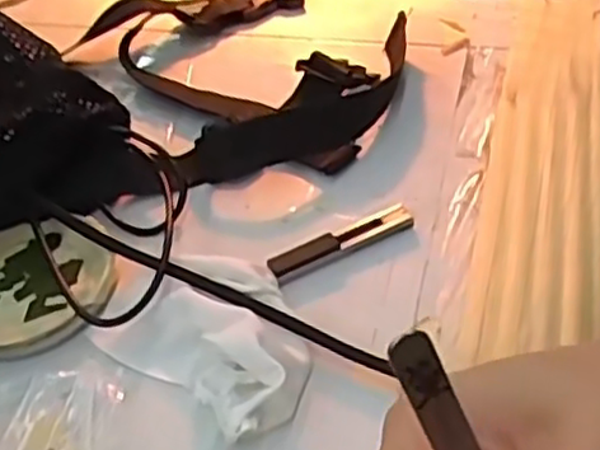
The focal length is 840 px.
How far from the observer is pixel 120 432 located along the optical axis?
32.0 cm

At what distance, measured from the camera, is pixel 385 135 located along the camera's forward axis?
43.3 centimetres

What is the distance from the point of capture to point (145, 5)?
496 mm

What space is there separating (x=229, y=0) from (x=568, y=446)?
1.306 ft

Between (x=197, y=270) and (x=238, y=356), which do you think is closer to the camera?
(x=238, y=356)

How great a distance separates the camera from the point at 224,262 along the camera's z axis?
36.1 centimetres

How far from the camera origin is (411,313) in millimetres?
353

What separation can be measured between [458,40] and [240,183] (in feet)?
0.531

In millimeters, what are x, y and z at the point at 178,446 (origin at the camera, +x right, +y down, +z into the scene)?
(-45, 83, 315)

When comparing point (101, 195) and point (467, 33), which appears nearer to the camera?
point (101, 195)

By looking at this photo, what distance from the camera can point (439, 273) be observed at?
1.197 ft

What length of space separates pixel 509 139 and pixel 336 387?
0.161 m

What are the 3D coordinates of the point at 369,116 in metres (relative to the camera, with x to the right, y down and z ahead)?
(0.036, -0.056, 0.432)

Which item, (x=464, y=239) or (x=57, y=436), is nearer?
(x=57, y=436)

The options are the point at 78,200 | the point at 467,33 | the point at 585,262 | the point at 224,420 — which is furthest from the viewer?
the point at 467,33

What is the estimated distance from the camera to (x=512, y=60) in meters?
0.457

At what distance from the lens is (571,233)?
36.2 centimetres

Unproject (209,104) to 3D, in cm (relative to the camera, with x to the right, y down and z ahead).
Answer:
(-5.0, -6.6, 47.1)

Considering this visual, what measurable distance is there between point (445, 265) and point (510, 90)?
119 millimetres

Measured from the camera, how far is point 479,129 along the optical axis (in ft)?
1.378

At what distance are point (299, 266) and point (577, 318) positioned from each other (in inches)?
4.65

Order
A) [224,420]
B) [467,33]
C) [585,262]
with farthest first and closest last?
[467,33] > [585,262] > [224,420]

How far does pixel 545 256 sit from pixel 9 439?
22.3cm
